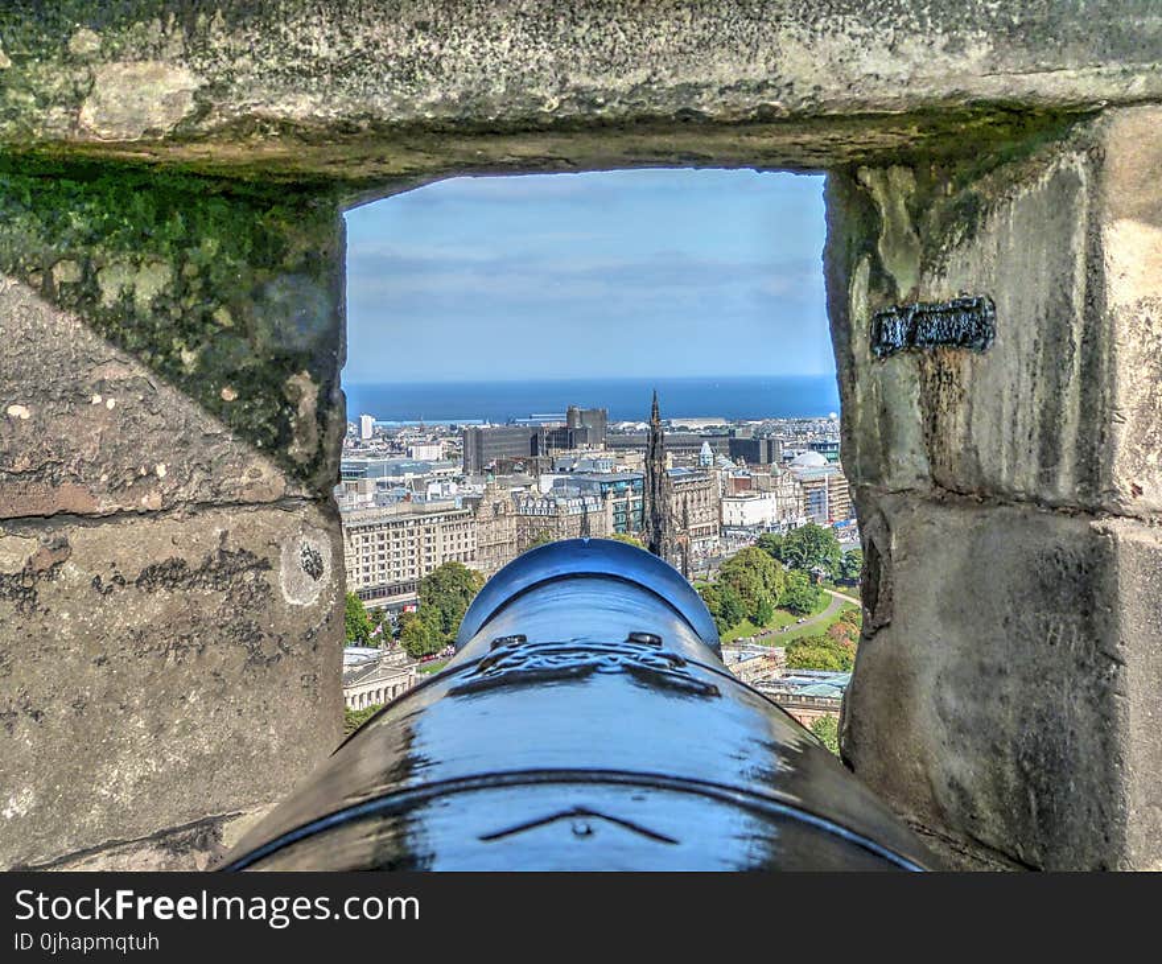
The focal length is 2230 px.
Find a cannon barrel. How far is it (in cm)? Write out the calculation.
Location: (584, 745)
Edge pixels: (230, 856), (821, 745)
Apparent size = sqrt((821 - 230)^2 + (856 - 745)^2) = 601 px
True size ≈ 42.0 cm
Depth = focal length * true size / apparent size = 2230 * 42.0 / 601 = 155.8 cm
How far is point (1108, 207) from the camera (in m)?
1.609
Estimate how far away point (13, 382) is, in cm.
164.0
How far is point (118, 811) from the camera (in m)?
1.653
